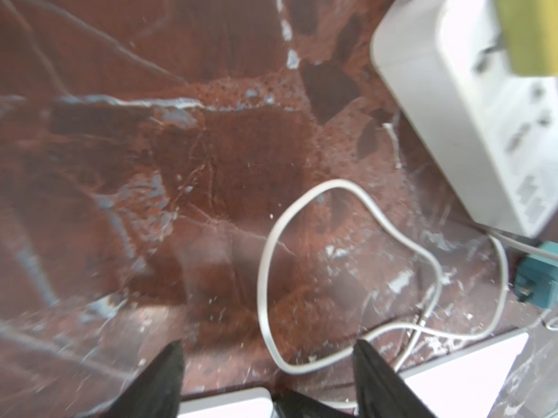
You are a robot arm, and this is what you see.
Relative to the teal charger block located at (545, 279), is a leftward gripper move in the camera view a move away from or toward it? Return JSON.
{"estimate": "away from"}
Counting pixel rows from the top of the image, which of the white power strip located at (489, 118) or the teal charger block located at (545, 279) has the higher row index? Return JSON.
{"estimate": "the teal charger block"}
